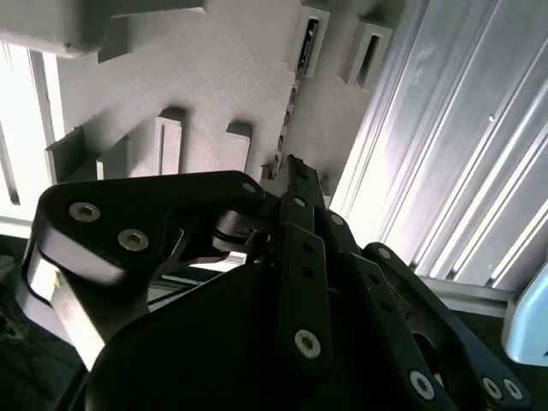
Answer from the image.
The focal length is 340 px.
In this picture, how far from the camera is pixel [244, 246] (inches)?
about 4.5 in
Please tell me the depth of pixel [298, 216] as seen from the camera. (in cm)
about 11.7 cm
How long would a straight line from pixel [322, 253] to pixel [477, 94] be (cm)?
about 19.9 cm
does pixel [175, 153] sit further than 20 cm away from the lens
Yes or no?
yes
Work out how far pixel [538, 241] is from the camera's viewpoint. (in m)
about 0.285 m
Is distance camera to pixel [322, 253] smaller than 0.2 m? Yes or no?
yes
